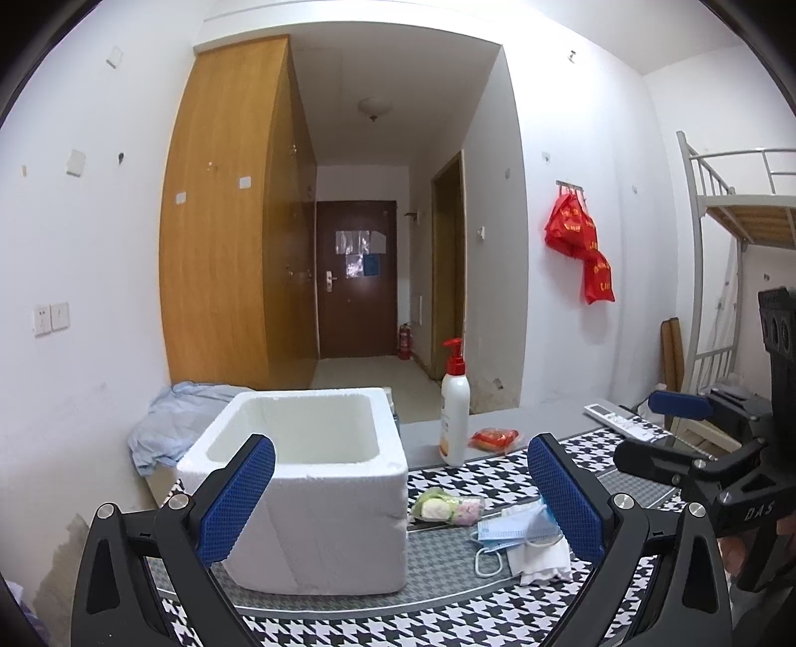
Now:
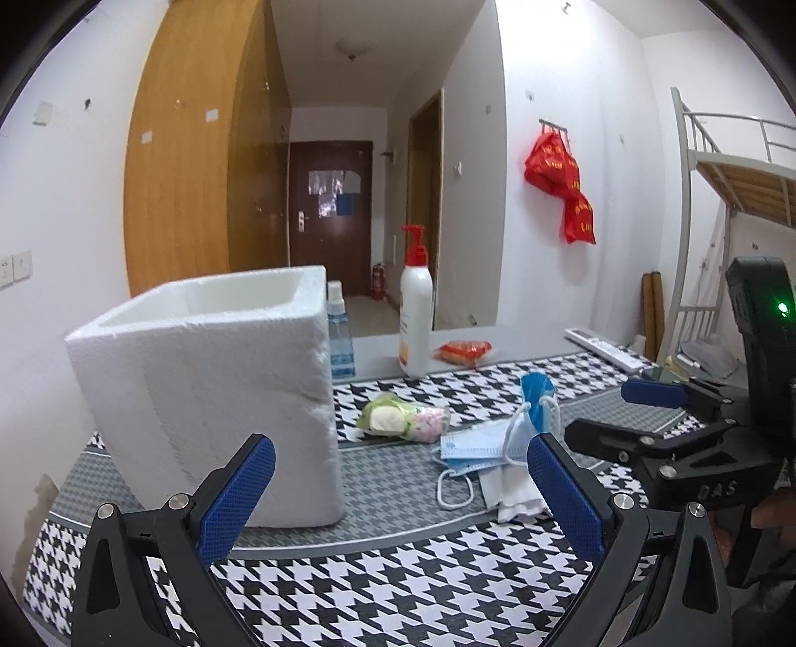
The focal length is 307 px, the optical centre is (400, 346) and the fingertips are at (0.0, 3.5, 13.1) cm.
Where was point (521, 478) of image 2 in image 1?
[539, 553]
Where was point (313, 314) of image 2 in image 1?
[403, 470]
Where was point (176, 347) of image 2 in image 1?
[297, 491]
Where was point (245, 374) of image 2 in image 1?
[351, 507]
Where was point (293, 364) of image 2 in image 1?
[385, 499]
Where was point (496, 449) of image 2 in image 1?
[520, 531]
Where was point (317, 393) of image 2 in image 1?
[400, 514]
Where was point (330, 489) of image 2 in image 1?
[400, 570]
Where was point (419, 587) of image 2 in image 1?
[462, 632]
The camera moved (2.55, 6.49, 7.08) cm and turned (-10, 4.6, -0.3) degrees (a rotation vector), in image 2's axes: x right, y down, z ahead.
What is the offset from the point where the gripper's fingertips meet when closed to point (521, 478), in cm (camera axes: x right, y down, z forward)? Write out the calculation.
Match in image 1: (539, 553)
Lens distortion: too large to triangulate
Estimated depth ≈ 22.1 cm
Right of the camera ≈ 9.9 cm
Down from the camera ≈ 10.9 cm
Offset = (right, down, depth) − fingertips = (9.9, 10.9, 22.1) − (0.0, 3.5, 13.1) = (9.9, 7.4, 9.0) cm
Would closing now pinch that exact spot? no
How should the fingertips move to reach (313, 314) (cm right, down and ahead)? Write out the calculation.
Match in image 1: (403, 470)
Lens distortion: too large to triangulate
Estimated depth ≈ 13.9 cm
Right of the camera ≈ -4.1 cm
Down from the camera ≈ -1.5 cm
Offset = (right, down, depth) − fingertips = (-4.1, -1.5, 13.9) − (0.0, 3.5, 13.1) = (-4.1, -5.0, 0.8) cm
Would closing now pinch that exact spot? no
